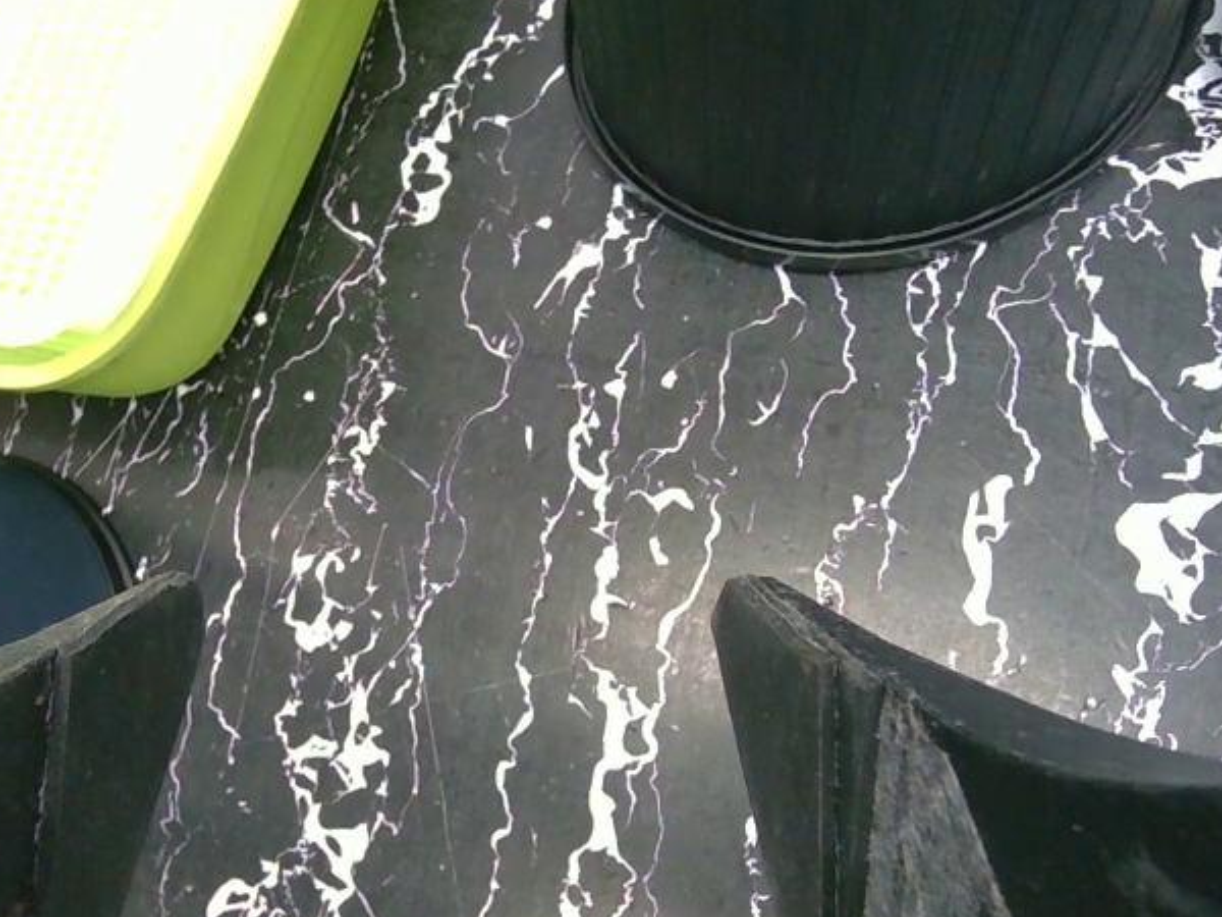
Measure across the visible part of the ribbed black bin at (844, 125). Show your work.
Real size ≈ 19.6 cm
Edge pixels: (589, 130), (1129, 130)
Size in pixels = 1129 - 589 = 540 px
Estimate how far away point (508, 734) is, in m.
0.33
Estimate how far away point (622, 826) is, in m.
0.31
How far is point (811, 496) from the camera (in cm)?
32.0
